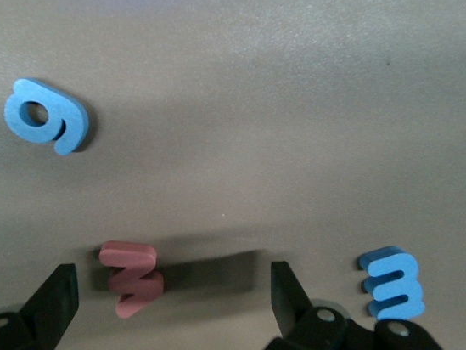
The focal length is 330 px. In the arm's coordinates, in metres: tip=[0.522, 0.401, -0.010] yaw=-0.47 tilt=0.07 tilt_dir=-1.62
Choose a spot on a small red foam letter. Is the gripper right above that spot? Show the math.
Small red foam letter: pixel (138, 284)
Going straight down, the gripper lands at: (174, 267)
Gap right in the picture ≈ -0.016 m
Gap up in the picture ≈ 0.001 m
Picture right, in the arm's axes = (cos(yaw), sin(yaw)) = (cos(-0.47), sin(-0.47)) = (0.892, -0.453)
Picture up, in the arm's axes = (-sin(yaw), cos(yaw)) = (0.453, 0.892)
Move = gap right * picture right + gap up * picture up = -0.016 * (0.892, -0.453) + 0.001 * (0.453, 0.892) = (-0.014, 0.008) m
Target = tip + move = (0.522, 0.401) + (-0.014, 0.008) = (0.508, 0.409) m
Length of the move = sqrt((-0.014)^2 + 0.008^2) = 0.016 m
Lined up (within 0.02 m)? 0.016 < 0.02, so yes
